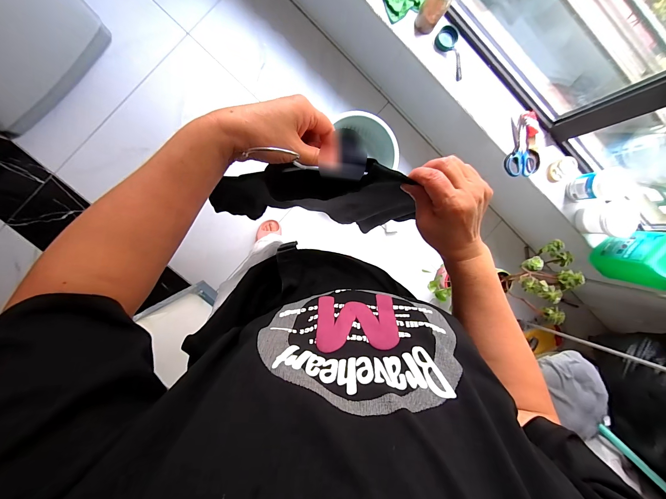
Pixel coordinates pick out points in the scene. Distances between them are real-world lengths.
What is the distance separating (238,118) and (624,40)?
1.349 m

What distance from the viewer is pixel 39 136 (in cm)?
105.3

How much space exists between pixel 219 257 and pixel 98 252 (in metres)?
1.103

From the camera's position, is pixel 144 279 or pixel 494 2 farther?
pixel 494 2

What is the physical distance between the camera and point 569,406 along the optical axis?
1001 millimetres

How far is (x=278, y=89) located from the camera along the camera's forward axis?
1.194 meters

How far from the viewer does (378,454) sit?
0.468 feet

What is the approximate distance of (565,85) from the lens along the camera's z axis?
3.340 ft

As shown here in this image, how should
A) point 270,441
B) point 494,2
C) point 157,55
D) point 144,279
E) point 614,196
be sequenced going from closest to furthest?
point 270,441 → point 144,279 → point 494,2 → point 614,196 → point 157,55

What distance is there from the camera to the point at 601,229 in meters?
1.011

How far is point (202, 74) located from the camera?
1.164 meters

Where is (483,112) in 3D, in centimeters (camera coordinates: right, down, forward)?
(54.2, -49.5, 102.5)

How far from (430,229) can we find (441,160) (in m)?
0.075

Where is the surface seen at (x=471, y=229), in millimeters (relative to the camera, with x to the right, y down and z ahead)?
(149, -21, 307)

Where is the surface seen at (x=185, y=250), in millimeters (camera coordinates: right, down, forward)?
(-622, 3, 1199)

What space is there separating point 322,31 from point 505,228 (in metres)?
1.228

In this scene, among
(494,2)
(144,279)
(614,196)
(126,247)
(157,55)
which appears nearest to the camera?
(126,247)

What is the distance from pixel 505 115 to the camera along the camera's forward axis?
104.1 centimetres

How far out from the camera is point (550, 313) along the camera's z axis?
43.01 inches

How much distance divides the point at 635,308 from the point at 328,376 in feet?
4.870

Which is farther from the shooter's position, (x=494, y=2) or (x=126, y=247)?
(x=494, y=2)

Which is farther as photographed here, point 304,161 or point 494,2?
point 494,2

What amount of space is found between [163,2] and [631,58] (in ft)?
5.719
